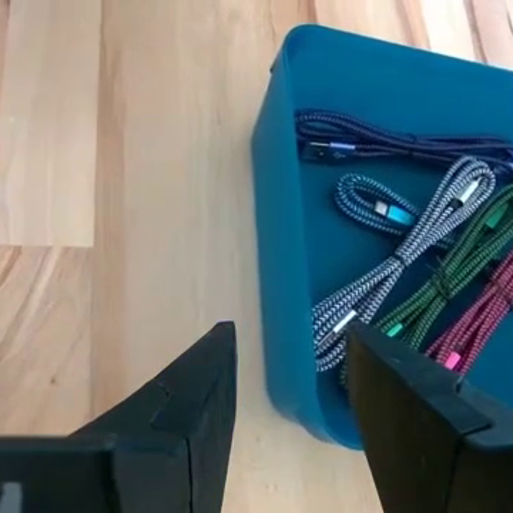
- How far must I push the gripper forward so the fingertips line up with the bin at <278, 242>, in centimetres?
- The bin at <278, 242>: 10.0 centimetres.
